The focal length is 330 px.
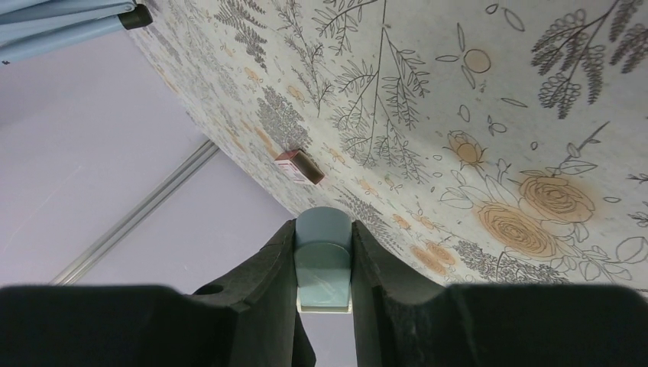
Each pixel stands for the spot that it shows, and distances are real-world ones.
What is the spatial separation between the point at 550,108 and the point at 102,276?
986 millimetres

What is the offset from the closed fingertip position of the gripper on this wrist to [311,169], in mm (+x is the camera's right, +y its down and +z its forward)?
(-15, -36, 185)

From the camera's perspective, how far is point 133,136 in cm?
70.9

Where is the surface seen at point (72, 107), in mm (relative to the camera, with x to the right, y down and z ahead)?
(-443, -139, 570)

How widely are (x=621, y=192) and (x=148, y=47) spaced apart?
59.7 cm

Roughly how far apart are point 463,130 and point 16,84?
641 millimetres

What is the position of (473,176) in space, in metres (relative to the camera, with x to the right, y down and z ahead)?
(0.069, -0.005, 0.156)

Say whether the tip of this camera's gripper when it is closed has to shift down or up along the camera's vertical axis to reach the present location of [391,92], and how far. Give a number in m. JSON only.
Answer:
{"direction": "up", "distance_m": 0.062}

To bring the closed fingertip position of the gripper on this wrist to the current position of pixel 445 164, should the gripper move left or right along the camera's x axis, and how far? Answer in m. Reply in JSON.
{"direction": "right", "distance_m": 0.060}

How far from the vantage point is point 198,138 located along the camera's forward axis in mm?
878

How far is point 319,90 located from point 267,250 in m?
0.129

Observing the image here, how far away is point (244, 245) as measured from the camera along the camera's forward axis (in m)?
0.838

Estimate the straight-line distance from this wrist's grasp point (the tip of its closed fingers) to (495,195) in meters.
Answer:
0.081

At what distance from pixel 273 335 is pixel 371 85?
12.4cm

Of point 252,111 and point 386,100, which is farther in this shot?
point 252,111

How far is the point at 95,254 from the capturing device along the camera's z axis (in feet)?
2.694

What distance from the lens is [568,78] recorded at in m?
0.090

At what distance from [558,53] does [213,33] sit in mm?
247

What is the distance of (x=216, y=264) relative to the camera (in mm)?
822

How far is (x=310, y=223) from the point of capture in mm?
122

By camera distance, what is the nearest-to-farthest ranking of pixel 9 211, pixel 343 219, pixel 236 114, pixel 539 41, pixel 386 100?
1. pixel 539 41
2. pixel 343 219
3. pixel 386 100
4. pixel 236 114
5. pixel 9 211

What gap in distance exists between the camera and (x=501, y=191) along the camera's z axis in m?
0.149

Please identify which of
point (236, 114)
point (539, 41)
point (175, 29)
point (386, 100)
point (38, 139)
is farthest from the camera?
point (38, 139)

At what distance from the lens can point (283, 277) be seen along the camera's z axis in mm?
93

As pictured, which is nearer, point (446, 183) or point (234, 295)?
point (234, 295)

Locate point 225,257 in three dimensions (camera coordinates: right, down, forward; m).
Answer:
(-0.254, 0.176, 0.828)

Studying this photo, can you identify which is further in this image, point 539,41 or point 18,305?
point 539,41
